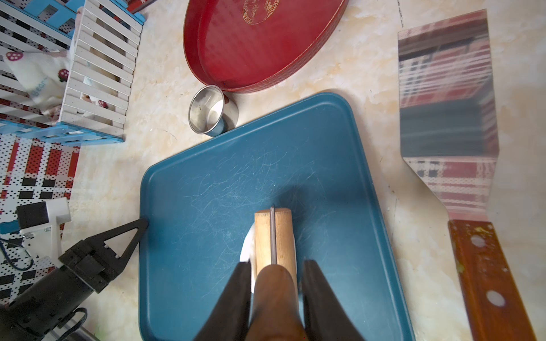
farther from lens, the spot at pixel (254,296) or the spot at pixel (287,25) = The spot at pixel (287,25)
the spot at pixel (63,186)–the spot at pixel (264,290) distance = 75.7 centimeters
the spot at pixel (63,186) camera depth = 54.1 centimeters
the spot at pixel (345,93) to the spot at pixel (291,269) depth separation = 6.2 centimeters
